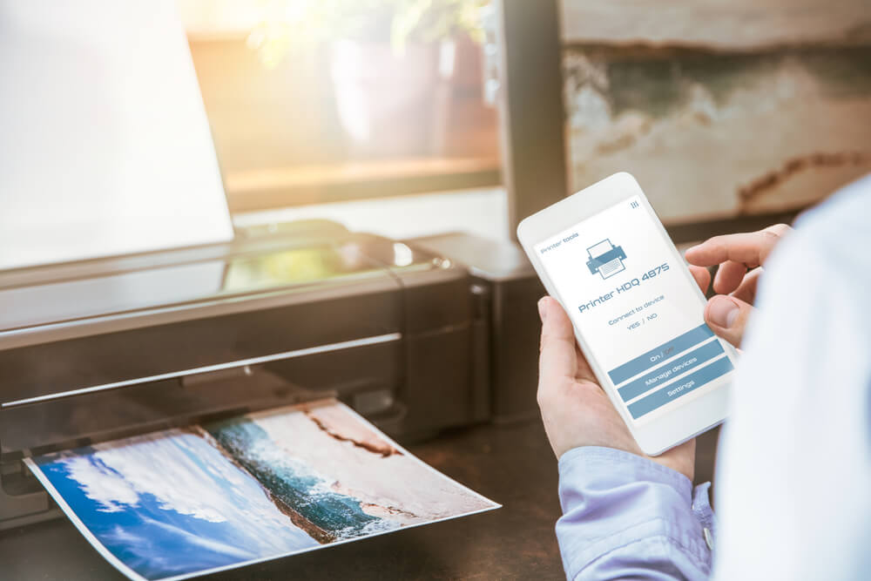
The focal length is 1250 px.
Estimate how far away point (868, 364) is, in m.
0.385
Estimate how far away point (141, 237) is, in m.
0.806
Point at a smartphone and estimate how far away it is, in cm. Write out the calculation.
Position in the image: (632, 311)
Opposite edges: (572, 196), (698, 434)
Apparent span = √((698 − 572)² + (434 − 196)²) = 269 px
Physical span ≈ 13.6 cm
Distance from the camera = focal length × physical span ÷ apparent span = 1250 × 13.6 ÷ 269 = 63.2 cm
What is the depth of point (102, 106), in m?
0.798
